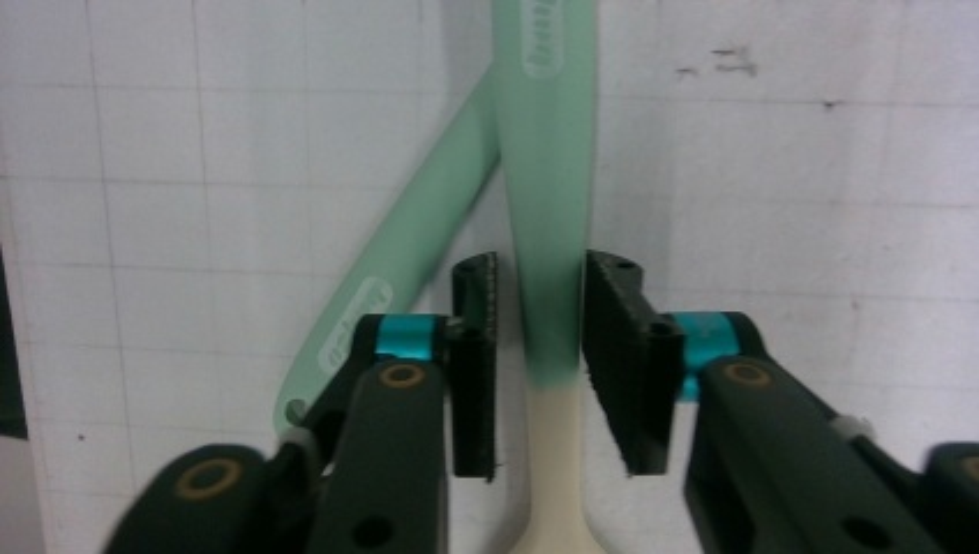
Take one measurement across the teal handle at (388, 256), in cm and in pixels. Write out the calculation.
Actual span ≈ 1.4 cm
Endpoints: (367, 243), (423, 280)
Span in pixels = √((423 - 367)² + (280 - 243)²) = 67 px
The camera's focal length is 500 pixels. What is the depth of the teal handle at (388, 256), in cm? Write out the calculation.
Distance = focal length × actual span / span in pixels = 500 × 1.4 / 67 = 10.4 cm
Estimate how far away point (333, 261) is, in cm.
11.2
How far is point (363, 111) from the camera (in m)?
0.105
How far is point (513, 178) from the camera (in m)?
0.086
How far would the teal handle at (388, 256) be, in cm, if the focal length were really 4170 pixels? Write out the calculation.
Distance = focal length × actual span / span in pixels = 4170 × 1.4 / 67 = 87.1 cm
